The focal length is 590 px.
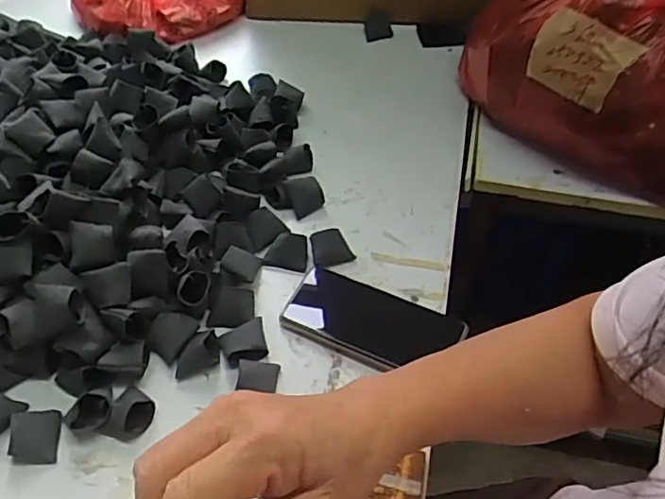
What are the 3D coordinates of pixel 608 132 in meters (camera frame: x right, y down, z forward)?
(0.288, -0.122, 0.611)

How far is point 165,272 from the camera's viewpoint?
53.8 centimetres

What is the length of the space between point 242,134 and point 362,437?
0.515 metres

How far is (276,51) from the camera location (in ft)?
2.800

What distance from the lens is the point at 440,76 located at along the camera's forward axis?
2.747ft

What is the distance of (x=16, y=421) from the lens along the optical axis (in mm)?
473

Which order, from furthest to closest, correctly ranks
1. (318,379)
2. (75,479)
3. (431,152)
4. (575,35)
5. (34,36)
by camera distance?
(34,36) > (431,152) > (575,35) > (318,379) > (75,479)

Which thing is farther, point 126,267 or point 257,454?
point 126,267

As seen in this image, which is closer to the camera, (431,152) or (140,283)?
(140,283)

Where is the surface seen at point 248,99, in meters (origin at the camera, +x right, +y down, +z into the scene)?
(-0.107, -0.192, 0.751)

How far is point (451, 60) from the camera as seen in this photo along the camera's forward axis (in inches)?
33.59

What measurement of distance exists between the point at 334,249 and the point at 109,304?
0.221 metres

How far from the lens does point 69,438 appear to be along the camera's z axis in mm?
479

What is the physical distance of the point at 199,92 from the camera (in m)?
0.735

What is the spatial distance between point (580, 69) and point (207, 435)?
52.9cm

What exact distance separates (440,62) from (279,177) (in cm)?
34.5

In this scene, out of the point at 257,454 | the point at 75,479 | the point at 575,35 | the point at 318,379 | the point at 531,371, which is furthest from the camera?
the point at 575,35

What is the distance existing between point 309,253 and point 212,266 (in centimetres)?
10.0

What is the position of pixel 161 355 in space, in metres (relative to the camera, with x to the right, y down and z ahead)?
(-0.154, 0.096, 0.527)

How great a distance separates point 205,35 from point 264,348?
1.807 feet

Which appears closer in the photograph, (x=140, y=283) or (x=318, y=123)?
(x=140, y=283)

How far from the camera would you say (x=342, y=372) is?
523 millimetres

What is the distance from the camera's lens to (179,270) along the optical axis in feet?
1.768
